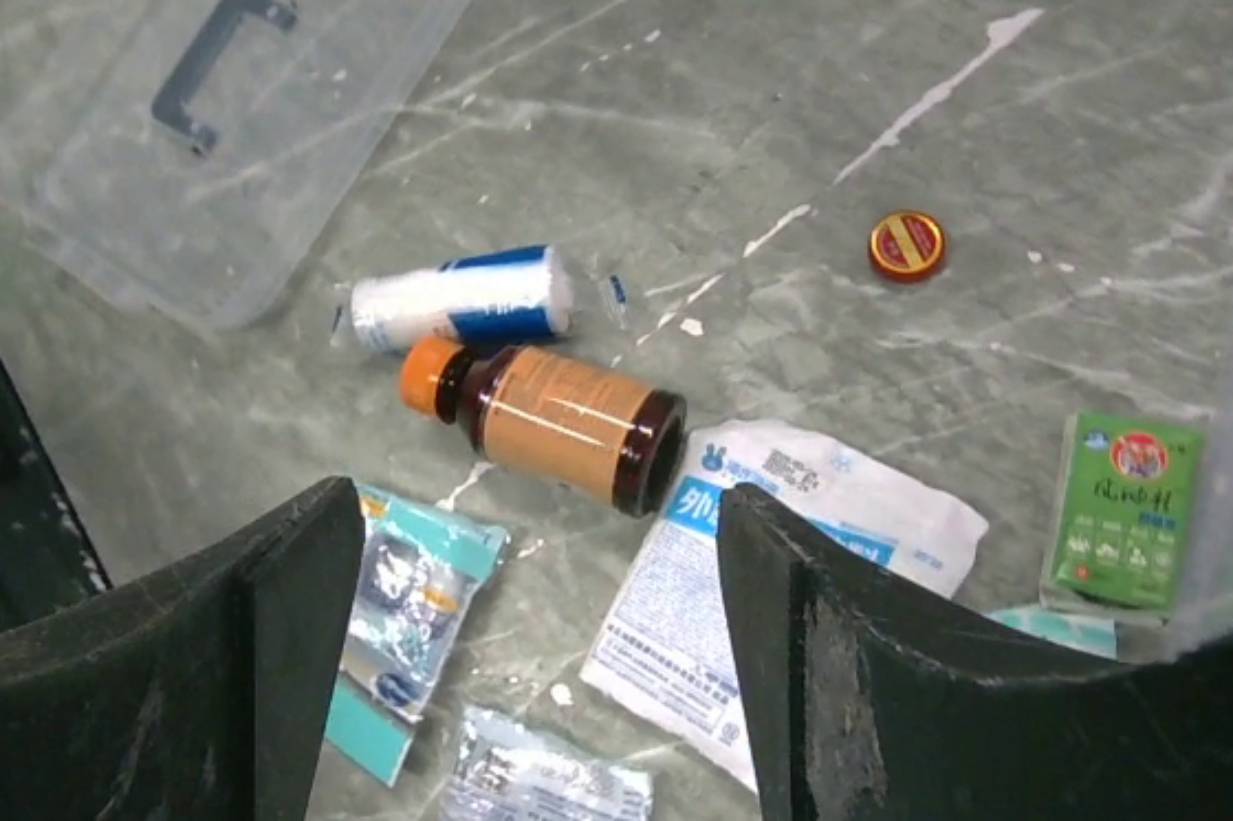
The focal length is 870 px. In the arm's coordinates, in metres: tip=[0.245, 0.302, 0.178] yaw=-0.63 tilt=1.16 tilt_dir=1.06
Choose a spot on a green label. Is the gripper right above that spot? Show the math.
Green label: at (1124, 513)
Spot straight below the gripper: (677, 554)
Error right in the image ≈ 0.136 m
Error up in the image ≈ 0.009 m
Image right, in the arm's axes = (cos(yaw), sin(yaw)) = (cos(-0.63), sin(-0.63)) = (0.808, -0.589)
Image up, in the arm's axes = (-sin(yaw), cos(yaw)) = (0.589, 0.808)
Move = error right * image right + error up * image up = 0.136 * (0.808, -0.589) + 0.009 * (0.589, 0.808) = (0.115, -0.073) m
Goal = tip + move = (0.245, 0.302) + (0.115, -0.073) = (0.360, 0.229) m
Length of the move = sqrt(0.115^2 + (-0.073)^2) = 0.136 m
Lined up (within 0.02 m)? 0.136 >= 0.02, so no
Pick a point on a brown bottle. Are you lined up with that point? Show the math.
Brown bottle: at (538, 410)
Spot straight below the gripper: (677, 554)
Error right in the image ≈ -0.041 m
Error up in the image ≈ 0.046 m
Image right, in the arm's axes = (cos(yaw), sin(yaw)) = (cos(-0.63), sin(-0.63)) = (0.808, -0.589)
Image up, in the arm's axes = (-sin(yaw), cos(yaw)) = (0.589, 0.808)
Move = error right * image right + error up * image up = -0.041 * (0.808, -0.589) + 0.046 * (0.589, 0.808) = (-0.006, 0.061) m
Goal = tip + move = (0.245, 0.302) + (-0.006, 0.061) = (0.239, 0.363) m
Length of the move = sqrt((-0.006)^2 + 0.061^2) = 0.061 m
Lined up (within 0.02 m)? 0.061 >= 0.02, so no
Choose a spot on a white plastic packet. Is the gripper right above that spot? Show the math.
White plastic packet: at (659, 657)
Spot straight below the gripper: (677, 554)
Error right in the image ≈ -0.007 m
Error up in the image ≈ -0.033 m
Image right, in the arm's axes = (cos(yaw), sin(yaw)) = (cos(-0.63), sin(-0.63)) = (0.808, -0.589)
Image up, in the arm's axes = (-sin(yaw), cos(yaw)) = (0.589, 0.808)
Move = error right * image right + error up * image up = -0.007 * (0.808, -0.589) + (-0.033) * (0.589, 0.808) = (-0.025, -0.023) m
Goal = tip + move = (0.245, 0.302) + (-0.025, -0.023) = (0.220, 0.279) m
Length of the move = sqrt((-0.025)^2 + (-0.023)^2) = 0.034 m
Lined up (within 0.02 m)? 0.034 >= 0.02, so no
